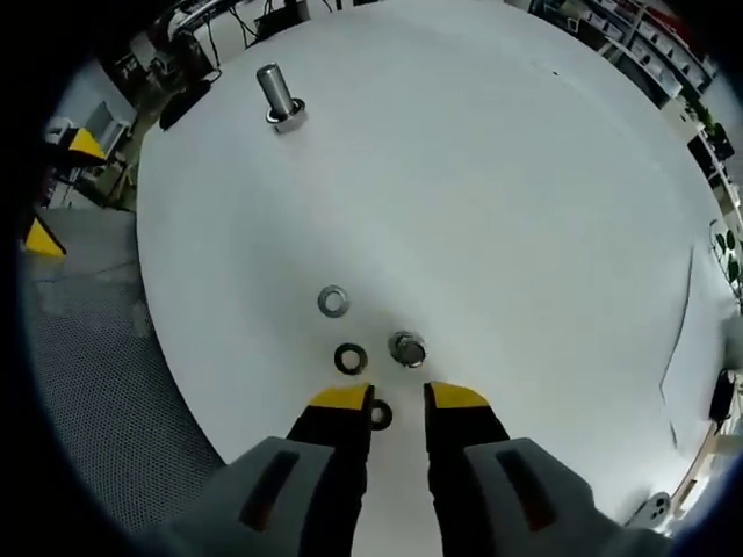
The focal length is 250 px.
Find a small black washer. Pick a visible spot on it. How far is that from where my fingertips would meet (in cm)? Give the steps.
Where the fingertips would meet: pixel (409, 376), depth ~ 12.8 cm
Small black washer: pixel (346, 347), depth ~ 13.4 cm
Ahead = object depth - fingertip depth = 13.4 - 12.8 = 0.6 cm
Right of the fingertips ~ -3.5 cm
Down from the fingertips ~ -1.5 cm
Straight-line distance = sqrt(ahead**2 + right**2 + down**2) = sqrt(0.6**2 + (-3.5)**2 + (-1.5)**2) = 3.9 cm
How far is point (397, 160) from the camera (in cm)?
16.4
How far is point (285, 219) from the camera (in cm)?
15.6
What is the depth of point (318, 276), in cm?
14.5
